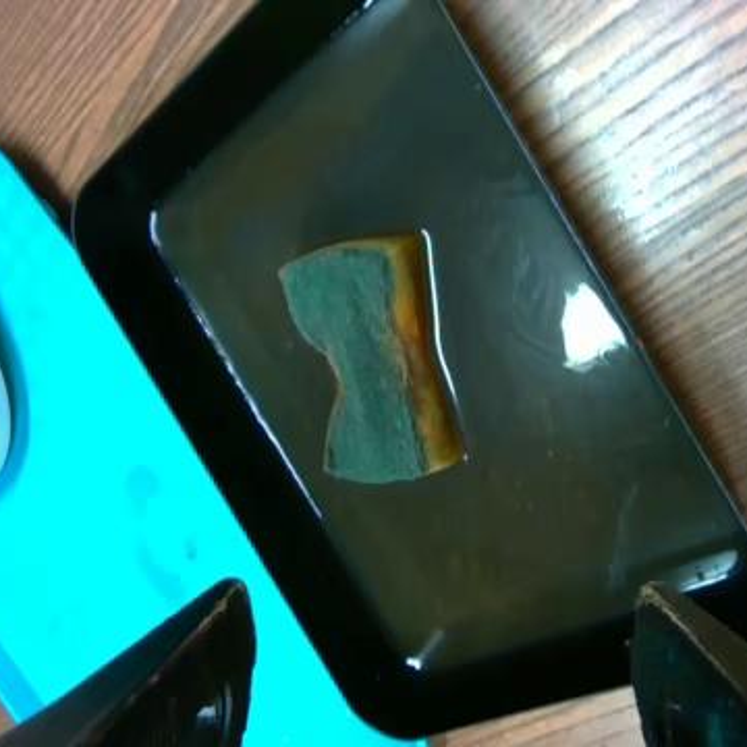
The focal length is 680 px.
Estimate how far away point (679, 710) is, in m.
0.078
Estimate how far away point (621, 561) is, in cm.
26.6
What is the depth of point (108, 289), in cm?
29.1
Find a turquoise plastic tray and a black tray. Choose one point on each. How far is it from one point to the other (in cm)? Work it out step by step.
Turquoise plastic tray: at (98, 538), depth ≈ 39.0 cm
Black tray: at (461, 573), depth ≈ 29.6 cm
Offset in the image plane ≈ 20.9 cm
Depth offset = 39.0 - 29.6 = 9.4 cm
Total distance = √(offset in the image plane² + depth offset²) = √(20.9² + 9.4²) = 22.9 cm
